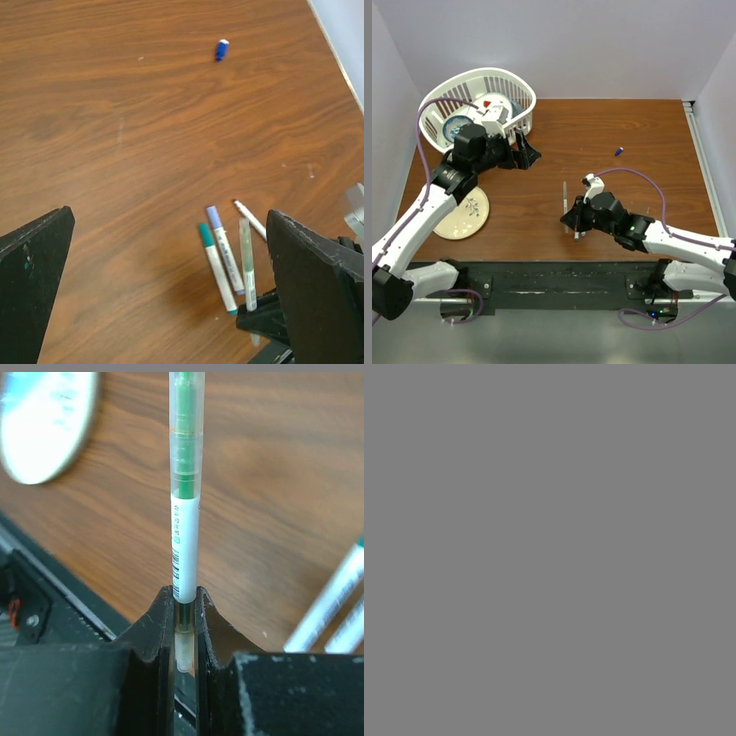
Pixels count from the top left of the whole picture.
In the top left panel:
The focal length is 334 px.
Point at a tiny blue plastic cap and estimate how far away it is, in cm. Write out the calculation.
Position in the image: (222, 50)
Opposite edges: (218, 61), (224, 39)
Span in pixels = √((224 - 218)² + (61 - 39)²) = 23 px
Actual span ≈ 3.8 cm
Depth = focal length · actual span / span in pixels = 334 · 3.8 / 23 = 55.2 cm
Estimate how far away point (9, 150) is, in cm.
36.1
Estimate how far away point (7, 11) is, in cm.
39.9
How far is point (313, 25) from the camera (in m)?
0.695
